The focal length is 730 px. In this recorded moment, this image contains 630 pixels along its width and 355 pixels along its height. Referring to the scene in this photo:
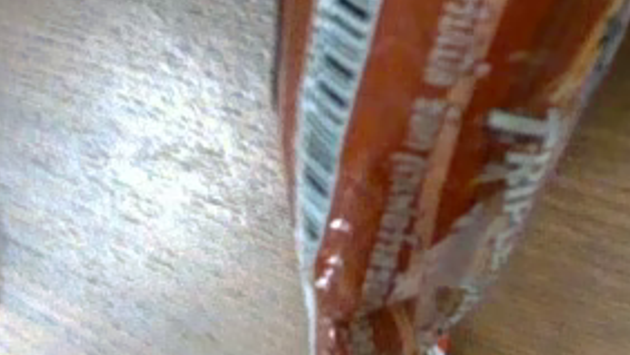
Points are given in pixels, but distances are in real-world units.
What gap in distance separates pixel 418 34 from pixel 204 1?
67mm

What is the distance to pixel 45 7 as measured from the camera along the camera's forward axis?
143mm

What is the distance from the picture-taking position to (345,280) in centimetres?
7.1

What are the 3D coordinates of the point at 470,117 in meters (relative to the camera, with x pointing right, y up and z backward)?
(0.013, 0.005, -0.061)

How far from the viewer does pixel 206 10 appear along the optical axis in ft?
0.386

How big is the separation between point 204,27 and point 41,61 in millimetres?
50

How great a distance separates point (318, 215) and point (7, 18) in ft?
0.362

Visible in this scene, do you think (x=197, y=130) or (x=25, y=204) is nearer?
(x=197, y=130)

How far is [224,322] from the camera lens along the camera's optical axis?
0.501 feet

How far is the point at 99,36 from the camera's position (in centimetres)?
13.7

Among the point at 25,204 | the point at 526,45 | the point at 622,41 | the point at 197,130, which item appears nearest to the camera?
the point at 526,45

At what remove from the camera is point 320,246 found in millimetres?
72

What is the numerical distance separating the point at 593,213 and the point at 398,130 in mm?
43

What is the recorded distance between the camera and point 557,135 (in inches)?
2.56

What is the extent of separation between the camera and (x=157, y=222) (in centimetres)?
15.1

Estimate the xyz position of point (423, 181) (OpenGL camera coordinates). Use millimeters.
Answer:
(10, 0, -64)

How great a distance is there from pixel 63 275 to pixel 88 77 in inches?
2.49

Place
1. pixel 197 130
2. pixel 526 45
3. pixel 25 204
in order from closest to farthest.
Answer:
1. pixel 526 45
2. pixel 197 130
3. pixel 25 204

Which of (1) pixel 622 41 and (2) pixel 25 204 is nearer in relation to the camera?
(1) pixel 622 41

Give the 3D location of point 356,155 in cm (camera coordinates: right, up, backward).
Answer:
(0.4, 0.2, -6.5)

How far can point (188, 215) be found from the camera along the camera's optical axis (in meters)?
0.143
